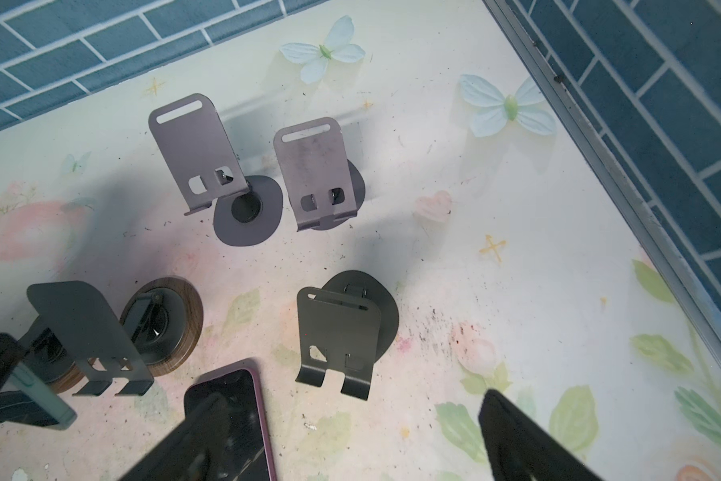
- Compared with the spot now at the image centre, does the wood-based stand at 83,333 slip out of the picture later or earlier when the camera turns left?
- later
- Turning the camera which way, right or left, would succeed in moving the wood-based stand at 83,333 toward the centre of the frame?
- left
